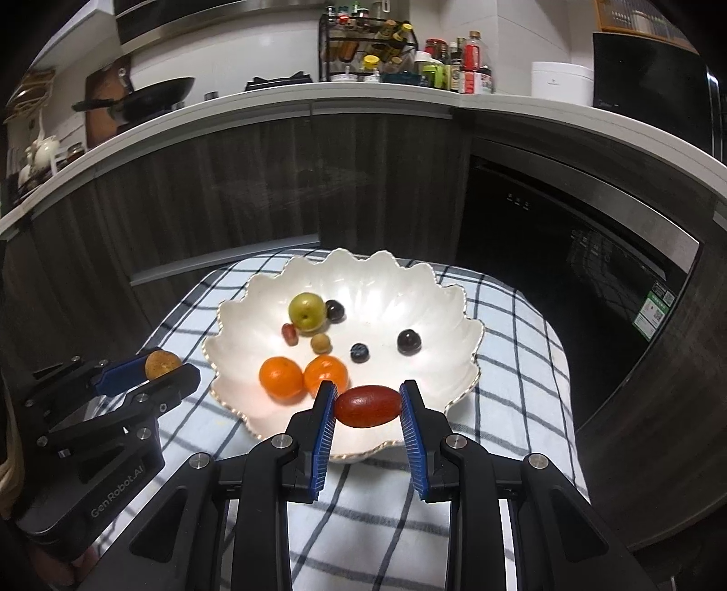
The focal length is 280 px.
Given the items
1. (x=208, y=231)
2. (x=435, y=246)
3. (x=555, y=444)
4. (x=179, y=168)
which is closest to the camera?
(x=555, y=444)

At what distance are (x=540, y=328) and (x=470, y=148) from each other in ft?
1.718

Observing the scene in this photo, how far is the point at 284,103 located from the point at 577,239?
0.651 metres

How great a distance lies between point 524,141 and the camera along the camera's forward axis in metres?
0.434

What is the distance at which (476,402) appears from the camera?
0.273 meters

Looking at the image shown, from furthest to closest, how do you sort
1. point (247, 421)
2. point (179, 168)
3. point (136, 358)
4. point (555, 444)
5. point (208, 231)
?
1. point (208, 231)
2. point (179, 168)
3. point (555, 444)
4. point (247, 421)
5. point (136, 358)

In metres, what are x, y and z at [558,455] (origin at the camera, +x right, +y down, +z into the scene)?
(0.190, 0.142, 0.207)

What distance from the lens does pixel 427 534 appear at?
0.561 feet

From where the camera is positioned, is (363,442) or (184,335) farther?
(184,335)

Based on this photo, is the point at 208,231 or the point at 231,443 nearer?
the point at 231,443

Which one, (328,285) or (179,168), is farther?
(179,168)

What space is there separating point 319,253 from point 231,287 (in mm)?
175

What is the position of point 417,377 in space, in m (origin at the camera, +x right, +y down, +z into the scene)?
(0.053, 0.070, 0.296)

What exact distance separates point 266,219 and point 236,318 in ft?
1.390

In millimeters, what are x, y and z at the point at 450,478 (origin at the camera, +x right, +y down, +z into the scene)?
(22, 43, 63)

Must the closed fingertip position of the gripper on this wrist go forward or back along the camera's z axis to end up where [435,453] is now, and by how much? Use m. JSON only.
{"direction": "back", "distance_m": 0.058}

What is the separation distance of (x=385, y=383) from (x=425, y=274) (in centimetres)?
14.9

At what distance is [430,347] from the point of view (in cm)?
31.9

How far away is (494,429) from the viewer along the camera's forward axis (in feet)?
0.800

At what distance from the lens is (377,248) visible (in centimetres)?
78.2

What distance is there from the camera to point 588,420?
0.398m

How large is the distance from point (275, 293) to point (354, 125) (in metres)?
0.463

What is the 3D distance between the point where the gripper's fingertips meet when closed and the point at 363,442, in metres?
0.123

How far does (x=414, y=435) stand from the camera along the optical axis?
3.19 inches

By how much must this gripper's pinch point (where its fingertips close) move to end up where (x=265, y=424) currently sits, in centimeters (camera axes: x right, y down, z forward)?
(-9.1, 6.0, 8.9)

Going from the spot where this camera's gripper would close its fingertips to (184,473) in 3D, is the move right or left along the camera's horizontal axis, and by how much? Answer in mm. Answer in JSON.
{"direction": "left", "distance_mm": 50}

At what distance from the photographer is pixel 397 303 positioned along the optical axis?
1.209 feet
